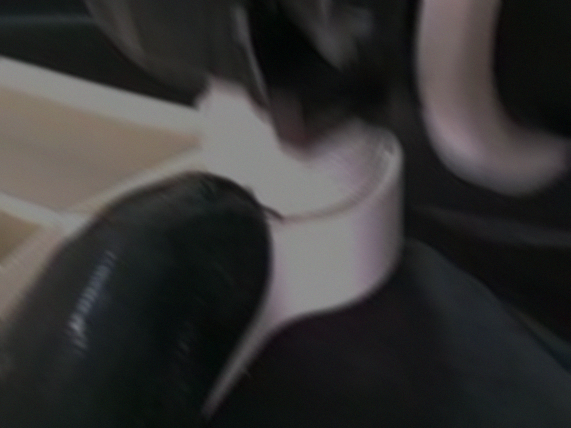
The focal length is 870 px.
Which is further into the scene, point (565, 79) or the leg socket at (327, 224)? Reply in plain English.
The leg socket at (327, 224), by depth.
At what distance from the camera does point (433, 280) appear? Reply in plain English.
Estimated at 28.2 cm.
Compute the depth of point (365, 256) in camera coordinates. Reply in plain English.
Approximately 26.0 cm.
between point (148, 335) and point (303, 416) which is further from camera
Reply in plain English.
It's point (303, 416).
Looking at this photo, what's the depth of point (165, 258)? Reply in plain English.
The camera is 7.7 cm from point (165, 258).
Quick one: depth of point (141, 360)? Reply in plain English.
Looks like 7.0 cm.
